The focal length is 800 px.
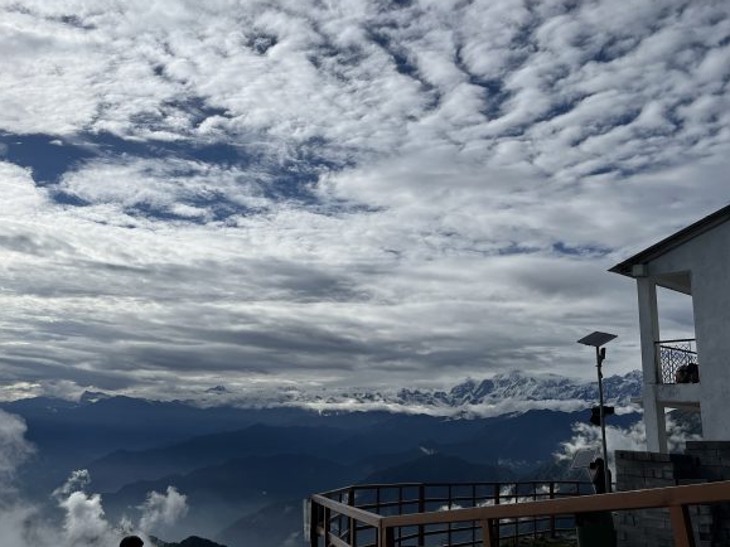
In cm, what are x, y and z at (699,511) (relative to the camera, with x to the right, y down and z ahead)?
(618, 440, 1523)

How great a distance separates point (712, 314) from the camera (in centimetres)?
2123

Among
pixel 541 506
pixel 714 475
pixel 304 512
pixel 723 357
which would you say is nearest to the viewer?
pixel 541 506

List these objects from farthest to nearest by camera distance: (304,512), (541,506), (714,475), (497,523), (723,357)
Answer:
(723,357) → (714,475) → (304,512) → (497,523) → (541,506)

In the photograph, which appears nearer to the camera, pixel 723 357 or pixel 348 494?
pixel 348 494

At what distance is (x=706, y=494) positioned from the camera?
343 cm

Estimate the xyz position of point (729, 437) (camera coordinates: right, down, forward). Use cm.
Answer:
(919, 414, 2072)

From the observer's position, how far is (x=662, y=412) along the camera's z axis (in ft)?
76.0

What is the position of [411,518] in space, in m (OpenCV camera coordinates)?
(0.36, 1.91, 6.34)

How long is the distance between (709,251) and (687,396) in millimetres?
3875

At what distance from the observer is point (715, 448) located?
1731 cm

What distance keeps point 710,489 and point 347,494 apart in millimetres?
9413

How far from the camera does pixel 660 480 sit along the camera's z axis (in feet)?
55.4

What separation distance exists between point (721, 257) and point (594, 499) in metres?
19.2

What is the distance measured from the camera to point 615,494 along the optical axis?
12.8 ft

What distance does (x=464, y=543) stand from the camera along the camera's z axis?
18.5 m

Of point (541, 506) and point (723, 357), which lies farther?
point (723, 357)

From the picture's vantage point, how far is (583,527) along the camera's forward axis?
995 centimetres

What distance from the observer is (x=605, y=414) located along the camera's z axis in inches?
697

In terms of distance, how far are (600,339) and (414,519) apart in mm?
11941

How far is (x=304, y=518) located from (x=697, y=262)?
588 inches

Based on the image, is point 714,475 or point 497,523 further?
point 714,475

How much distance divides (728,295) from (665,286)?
13.5 feet
